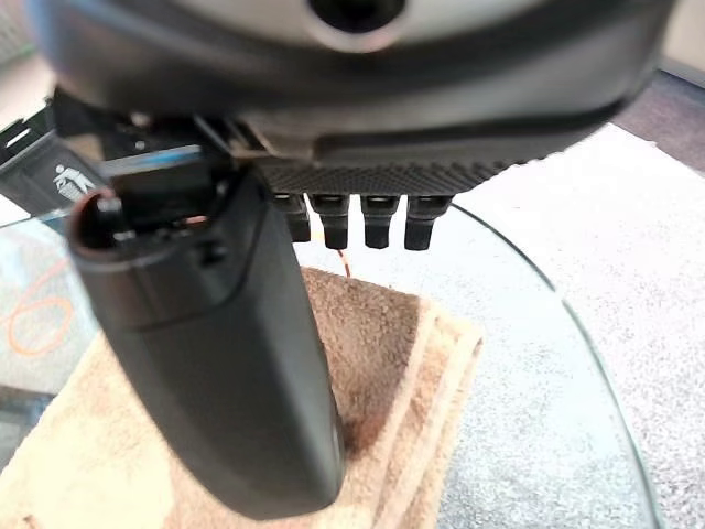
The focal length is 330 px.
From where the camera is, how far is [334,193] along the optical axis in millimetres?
87

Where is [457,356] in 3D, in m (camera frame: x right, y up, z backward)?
(0.050, -0.038, -0.154)

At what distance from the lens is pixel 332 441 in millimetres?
109

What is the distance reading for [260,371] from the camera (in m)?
0.071

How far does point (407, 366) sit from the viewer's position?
5.91 inches

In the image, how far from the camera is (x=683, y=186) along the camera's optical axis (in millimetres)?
617

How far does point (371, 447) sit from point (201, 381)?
0.329 feet

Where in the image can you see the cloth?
[375,365]

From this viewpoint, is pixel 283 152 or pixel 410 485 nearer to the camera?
pixel 283 152

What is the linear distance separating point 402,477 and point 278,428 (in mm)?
84

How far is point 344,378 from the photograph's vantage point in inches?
5.82

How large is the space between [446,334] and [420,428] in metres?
0.043

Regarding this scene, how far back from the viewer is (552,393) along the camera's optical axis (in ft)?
1.531

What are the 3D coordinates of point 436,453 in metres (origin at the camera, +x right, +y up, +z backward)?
(0.038, -0.080, -0.149)

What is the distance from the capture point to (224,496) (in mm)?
98

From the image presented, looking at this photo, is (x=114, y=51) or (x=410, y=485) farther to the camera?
(x=410, y=485)

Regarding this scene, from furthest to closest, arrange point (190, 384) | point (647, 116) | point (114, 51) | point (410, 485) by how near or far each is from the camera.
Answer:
1. point (647, 116)
2. point (410, 485)
3. point (190, 384)
4. point (114, 51)

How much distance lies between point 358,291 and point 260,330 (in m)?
0.095
